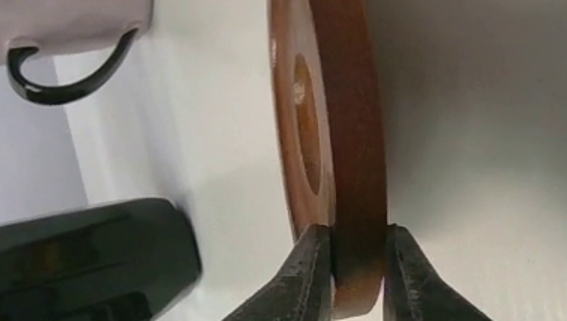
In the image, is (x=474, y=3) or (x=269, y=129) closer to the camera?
(x=474, y=3)

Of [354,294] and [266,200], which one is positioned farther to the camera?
[266,200]

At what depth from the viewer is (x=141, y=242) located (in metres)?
0.378

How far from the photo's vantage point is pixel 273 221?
286mm

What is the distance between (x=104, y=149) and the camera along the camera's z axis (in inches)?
22.67

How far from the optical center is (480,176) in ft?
0.527

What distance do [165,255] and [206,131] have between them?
0.088 meters

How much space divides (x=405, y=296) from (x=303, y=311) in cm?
1.7

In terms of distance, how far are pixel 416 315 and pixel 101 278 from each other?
29.8cm

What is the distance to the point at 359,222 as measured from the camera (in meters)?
0.135

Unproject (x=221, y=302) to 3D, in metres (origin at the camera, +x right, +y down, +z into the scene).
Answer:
(-0.035, 0.082, 0.381)

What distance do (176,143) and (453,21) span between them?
252mm

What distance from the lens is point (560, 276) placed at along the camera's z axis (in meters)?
0.144

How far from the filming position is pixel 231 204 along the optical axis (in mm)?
328

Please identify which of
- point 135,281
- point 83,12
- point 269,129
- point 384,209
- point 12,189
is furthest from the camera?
point 12,189

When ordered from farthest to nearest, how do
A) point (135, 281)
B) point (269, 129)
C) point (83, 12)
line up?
1. point (135, 281)
2. point (83, 12)
3. point (269, 129)

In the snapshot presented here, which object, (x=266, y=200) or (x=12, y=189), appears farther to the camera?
(x=12, y=189)

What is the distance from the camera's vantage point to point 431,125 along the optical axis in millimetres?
175

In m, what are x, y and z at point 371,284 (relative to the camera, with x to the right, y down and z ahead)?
(0.020, 0.028, 0.144)

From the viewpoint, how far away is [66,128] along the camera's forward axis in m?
0.770

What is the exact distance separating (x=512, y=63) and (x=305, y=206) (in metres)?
0.086

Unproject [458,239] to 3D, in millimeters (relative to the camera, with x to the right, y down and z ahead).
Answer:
(48, 22, 174)

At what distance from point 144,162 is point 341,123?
1.143 feet
